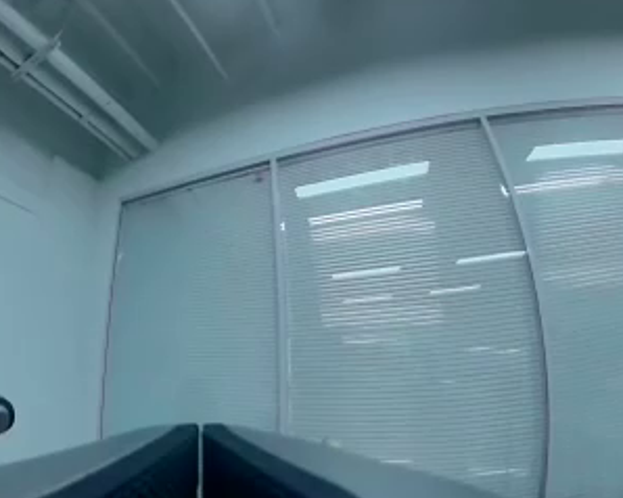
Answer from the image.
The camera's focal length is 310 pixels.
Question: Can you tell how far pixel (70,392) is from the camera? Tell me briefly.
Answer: Roughly 1.35 m from the viewpoint.

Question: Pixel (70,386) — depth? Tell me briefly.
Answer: Roughly 1.36 m.

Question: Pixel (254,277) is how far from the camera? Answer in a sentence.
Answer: I'd estimate 1.52 m.

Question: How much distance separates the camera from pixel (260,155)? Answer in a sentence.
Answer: It's about 1.71 m away.

